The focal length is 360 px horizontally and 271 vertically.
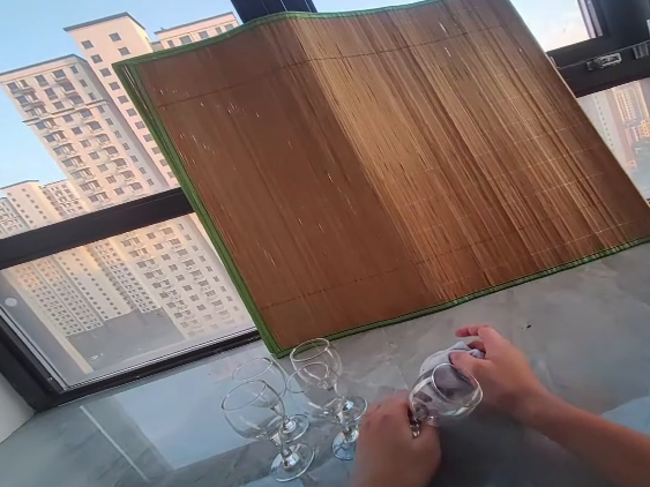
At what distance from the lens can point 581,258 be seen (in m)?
0.668

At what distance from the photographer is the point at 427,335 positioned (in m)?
0.624

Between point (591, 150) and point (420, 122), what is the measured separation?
1.220 feet

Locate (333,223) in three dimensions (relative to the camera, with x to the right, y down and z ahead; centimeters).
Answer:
(2.0, -5.2, 70.3)

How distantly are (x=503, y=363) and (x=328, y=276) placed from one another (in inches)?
15.93

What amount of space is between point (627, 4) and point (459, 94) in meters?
0.485

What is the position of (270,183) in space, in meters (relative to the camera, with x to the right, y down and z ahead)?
(-0.104, -0.157, 0.711)

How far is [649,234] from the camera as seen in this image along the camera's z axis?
657mm

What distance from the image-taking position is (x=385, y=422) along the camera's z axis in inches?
14.55

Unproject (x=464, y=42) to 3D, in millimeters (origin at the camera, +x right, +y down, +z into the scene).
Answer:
(295, -567, 687)

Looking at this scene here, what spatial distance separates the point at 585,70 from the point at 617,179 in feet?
1.102

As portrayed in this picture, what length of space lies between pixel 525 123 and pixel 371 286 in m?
0.546

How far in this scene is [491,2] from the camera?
69.0 cm

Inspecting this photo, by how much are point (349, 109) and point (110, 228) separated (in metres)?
0.606

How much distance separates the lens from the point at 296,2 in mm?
672

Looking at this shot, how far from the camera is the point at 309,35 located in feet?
2.184

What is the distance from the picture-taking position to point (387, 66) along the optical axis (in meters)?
0.689

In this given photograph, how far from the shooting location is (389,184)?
2.193 ft
